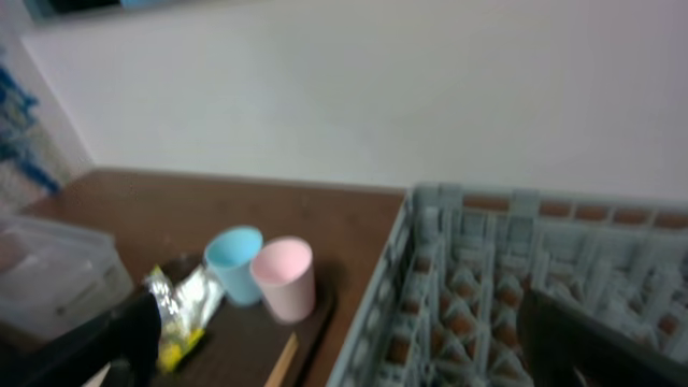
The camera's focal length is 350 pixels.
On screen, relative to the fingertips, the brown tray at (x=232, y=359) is lower.
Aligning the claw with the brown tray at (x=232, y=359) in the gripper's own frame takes 129 mm left and 280 mm down.
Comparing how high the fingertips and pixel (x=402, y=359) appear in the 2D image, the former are higher.
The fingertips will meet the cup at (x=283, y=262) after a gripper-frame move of 76 mm left, 200 mm down and 301 mm forward.
